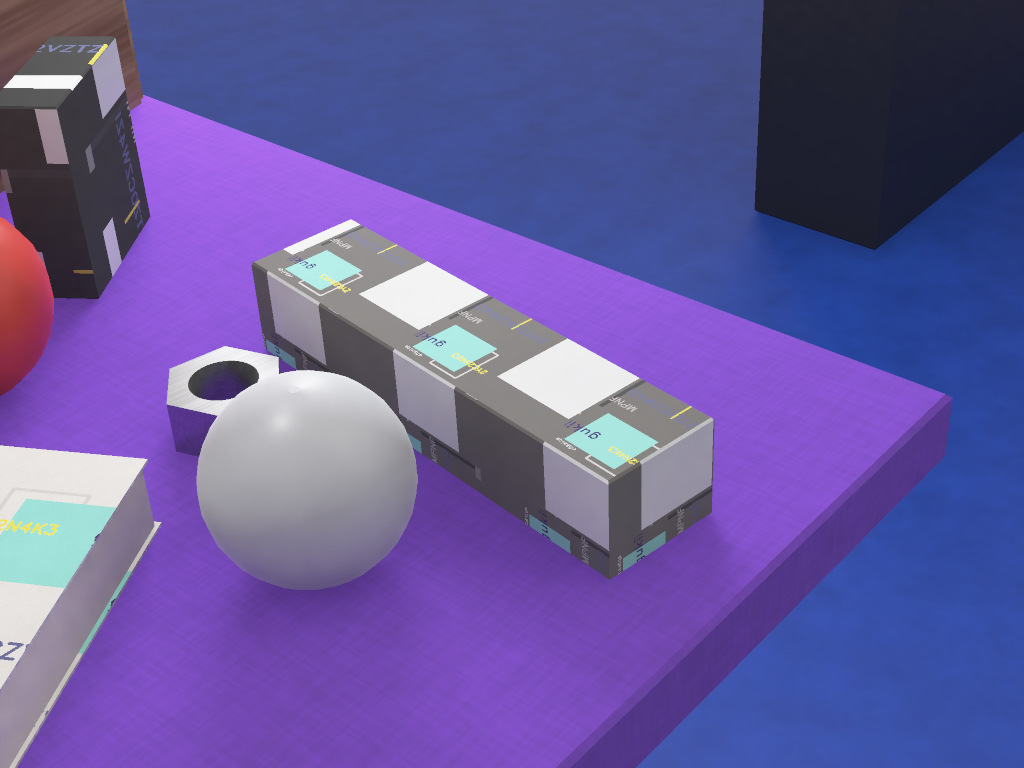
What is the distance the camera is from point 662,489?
19.49 inches

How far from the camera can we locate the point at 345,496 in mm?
461

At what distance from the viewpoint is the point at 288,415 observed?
464 mm

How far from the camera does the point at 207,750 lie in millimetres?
446

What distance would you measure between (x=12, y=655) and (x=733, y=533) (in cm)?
22.1

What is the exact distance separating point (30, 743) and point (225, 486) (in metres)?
0.09

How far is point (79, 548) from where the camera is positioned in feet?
1.57

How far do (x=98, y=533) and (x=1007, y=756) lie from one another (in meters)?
1.07

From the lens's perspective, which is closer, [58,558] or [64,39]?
[58,558]

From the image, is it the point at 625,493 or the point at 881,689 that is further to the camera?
the point at 881,689

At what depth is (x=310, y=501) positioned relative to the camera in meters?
0.46

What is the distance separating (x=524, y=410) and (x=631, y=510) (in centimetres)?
4.8

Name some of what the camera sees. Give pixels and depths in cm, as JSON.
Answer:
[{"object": "ball", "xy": [307, 480], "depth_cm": 45.8}]

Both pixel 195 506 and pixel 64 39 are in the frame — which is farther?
pixel 64 39

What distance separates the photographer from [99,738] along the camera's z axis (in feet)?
1.48

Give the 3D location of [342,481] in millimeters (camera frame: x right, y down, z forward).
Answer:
(-49, 28, 460)

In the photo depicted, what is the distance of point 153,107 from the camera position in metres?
0.80

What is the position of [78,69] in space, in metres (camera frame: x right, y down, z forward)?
(-0.170, -0.123, 0.631)
